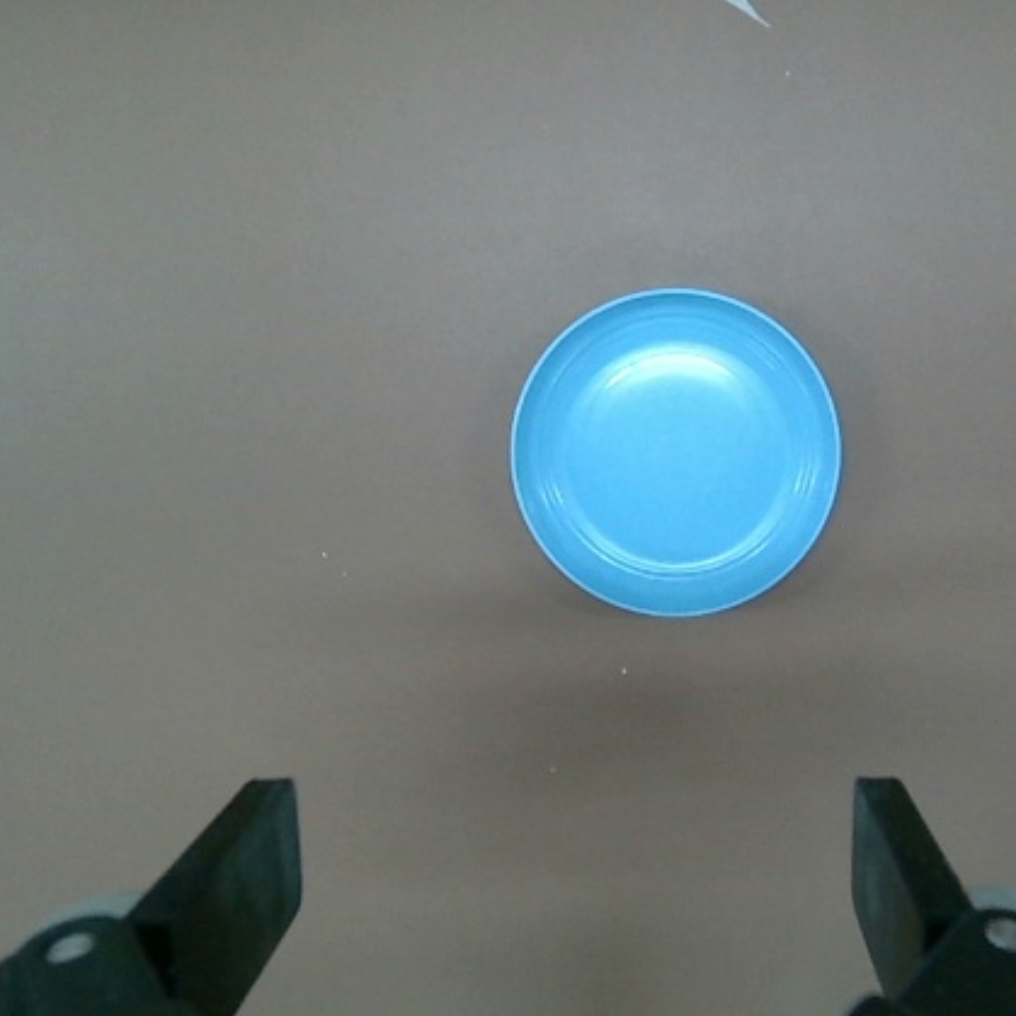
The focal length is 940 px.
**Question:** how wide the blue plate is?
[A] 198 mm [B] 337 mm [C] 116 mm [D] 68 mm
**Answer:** A

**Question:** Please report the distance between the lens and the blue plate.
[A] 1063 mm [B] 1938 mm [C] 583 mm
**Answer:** C

